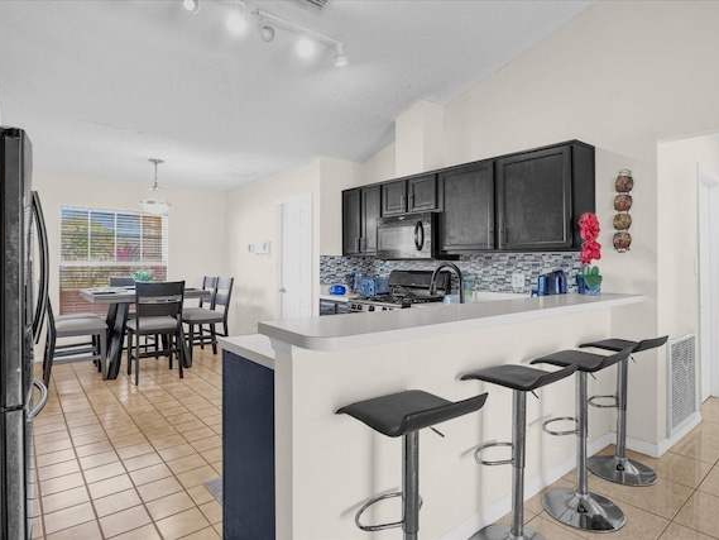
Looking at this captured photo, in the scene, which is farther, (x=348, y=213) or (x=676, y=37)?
(x=348, y=213)

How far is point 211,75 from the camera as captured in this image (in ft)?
10.8

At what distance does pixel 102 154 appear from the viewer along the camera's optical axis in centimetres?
485

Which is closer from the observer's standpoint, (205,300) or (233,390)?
(233,390)

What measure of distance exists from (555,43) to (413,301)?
2311mm

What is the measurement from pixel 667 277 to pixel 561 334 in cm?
100

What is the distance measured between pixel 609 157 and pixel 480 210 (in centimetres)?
95

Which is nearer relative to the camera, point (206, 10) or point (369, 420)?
point (369, 420)

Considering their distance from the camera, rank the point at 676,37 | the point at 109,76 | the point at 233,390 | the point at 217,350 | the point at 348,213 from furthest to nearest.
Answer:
the point at 217,350, the point at 348,213, the point at 109,76, the point at 676,37, the point at 233,390

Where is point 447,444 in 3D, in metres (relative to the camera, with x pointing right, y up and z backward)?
(0.38, -0.75, -1.88)

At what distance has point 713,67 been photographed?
99.1 inches

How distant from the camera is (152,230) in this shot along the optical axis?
20.9 ft

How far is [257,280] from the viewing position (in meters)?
6.24

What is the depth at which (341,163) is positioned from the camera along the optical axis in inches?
204

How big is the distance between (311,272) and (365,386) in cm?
375

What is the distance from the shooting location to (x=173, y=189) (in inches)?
254

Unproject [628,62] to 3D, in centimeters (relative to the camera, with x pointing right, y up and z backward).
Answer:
(179, 138, -286)

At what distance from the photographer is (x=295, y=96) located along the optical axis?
12.2 feet

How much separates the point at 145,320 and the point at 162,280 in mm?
1889

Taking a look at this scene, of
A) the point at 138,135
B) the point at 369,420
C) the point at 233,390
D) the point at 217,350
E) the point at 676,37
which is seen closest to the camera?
the point at 369,420

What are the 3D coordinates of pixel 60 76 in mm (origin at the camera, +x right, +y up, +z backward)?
(-2113, 1365, -3142)

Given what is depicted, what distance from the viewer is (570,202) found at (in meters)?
2.87

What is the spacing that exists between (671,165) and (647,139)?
29 centimetres
